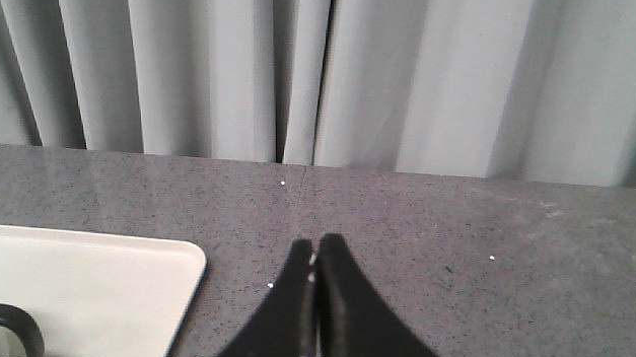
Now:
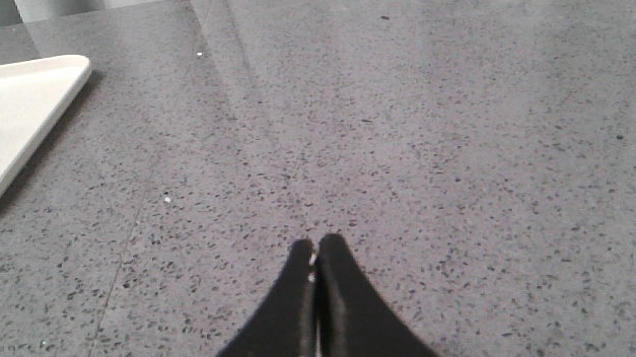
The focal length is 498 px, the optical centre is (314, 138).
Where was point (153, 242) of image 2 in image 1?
out of view
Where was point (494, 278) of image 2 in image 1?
out of view
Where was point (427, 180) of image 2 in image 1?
out of view
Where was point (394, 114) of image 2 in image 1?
out of view
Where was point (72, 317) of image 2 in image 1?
out of view
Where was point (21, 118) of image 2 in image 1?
[147, 310]
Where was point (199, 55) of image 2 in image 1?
hidden
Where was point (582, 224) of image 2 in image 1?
out of view
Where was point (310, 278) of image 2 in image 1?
on the gripper
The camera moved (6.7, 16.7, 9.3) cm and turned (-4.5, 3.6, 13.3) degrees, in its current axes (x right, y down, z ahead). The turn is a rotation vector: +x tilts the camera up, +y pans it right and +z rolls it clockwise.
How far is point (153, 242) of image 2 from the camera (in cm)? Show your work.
Match in image 1: out of view, so can't triangulate
Depth by eye ≈ 22.7 cm
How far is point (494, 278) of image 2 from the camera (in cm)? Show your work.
Match in image 1: out of view, so can't triangulate
Depth by eye ≈ 18.3 cm
